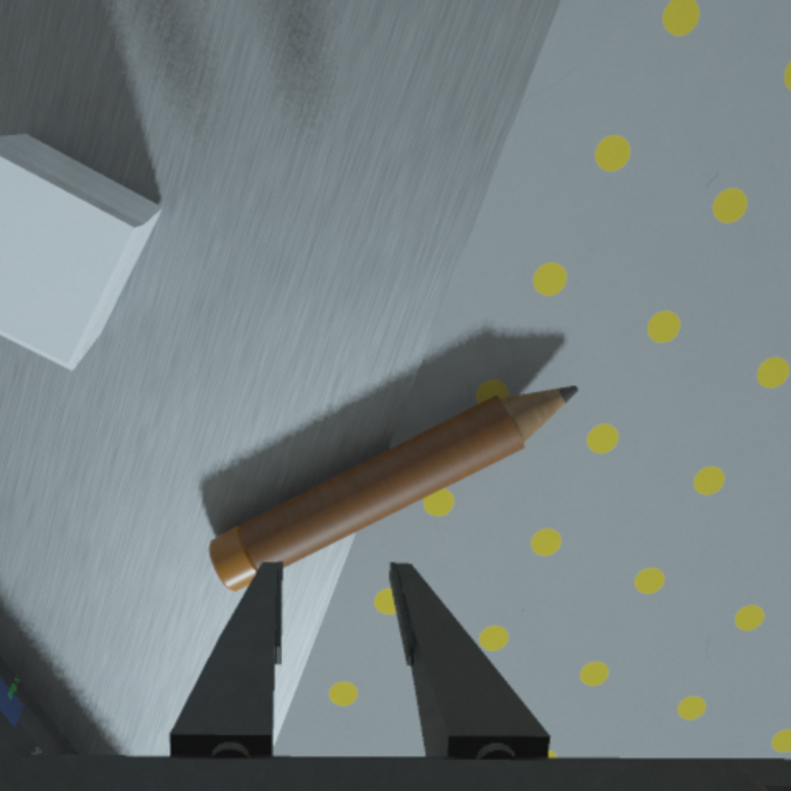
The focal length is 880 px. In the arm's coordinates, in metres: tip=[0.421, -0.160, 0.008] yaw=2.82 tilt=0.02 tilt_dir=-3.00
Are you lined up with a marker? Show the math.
Marker: pixel (384, 485)
Spot straight below the gripper: (319, 452)
Gap right in the picture ≈ 0.016 m
Gap up in the picture ≈ -0.003 m
Picture right, in the arm's axes = (cos(yaw), sin(yaw)) = (cos(2.82), sin(2.82)) = (-0.949, 0.316)
Picture up, in the arm's axes = (-sin(yaw), cos(yaw)) = (-0.316, -0.949)
Move = gap right * picture right + gap up * picture up = 0.016 * (-0.949, 0.316) + (-0.003) * (-0.316, -0.949) = (-0.014, 0.008) m
New position = tip + move = (0.421, -0.160) + (-0.014, 0.008) = (0.407, -0.152) m
Length of the move = sqrt((-0.014)^2 + 0.008^2) = 0.016 m
Lined up (within 0.02 m)? 0.016 < 0.02, so yes
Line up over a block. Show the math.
Block: pixel (38, 248)
Spot straight below the gripper: (319, 452)
Gap right in the picture ≈ -0.062 m
Gap up in the picture ≈ 0.059 m
Picture right, in the arm's axes = (cos(yaw), sin(yaw)) = (cos(2.82), sin(2.82)) = (-0.949, 0.316)
Picture up, in the arm's axes = (-sin(yaw), cos(yaw)) = (-0.316, -0.949)
Move = gap right * picture right + gap up * picture up = -0.062 * (-0.949, 0.316) + 0.059 * (-0.316, -0.949) = (0.040, -0.076) m
New position = tip + move = (0.421, -0.160) + (0.040, -0.076) = (0.461, -0.236) m
Length of the move = sqrt(0.040^2 + (-0.076)^2) = 0.086 m
Already lined up (within 0.02 m)? 0.086 >= 0.02, so no
